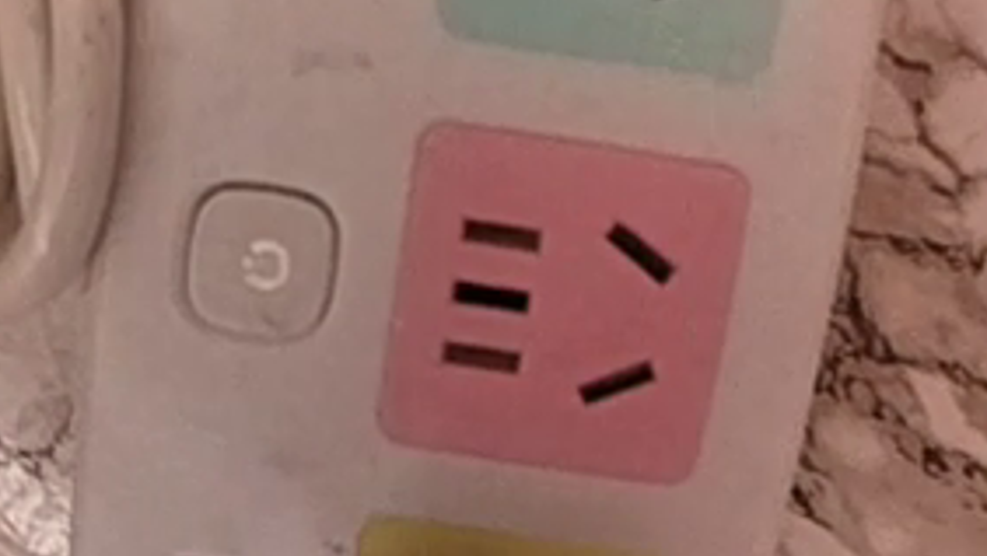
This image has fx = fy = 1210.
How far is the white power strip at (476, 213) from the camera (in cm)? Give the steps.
Actual span ≈ 7.4 cm
Opposite edges: (121, 170), (836, 257)
Span in the image = √((836 - 121)² + (257 - 170)²) = 720 px
Distance = focal length · actual span / span in the image = 1210 · 7.4 / 720 = 12.4 cm
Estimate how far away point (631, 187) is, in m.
0.118
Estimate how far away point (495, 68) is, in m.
0.117
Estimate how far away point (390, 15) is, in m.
0.117
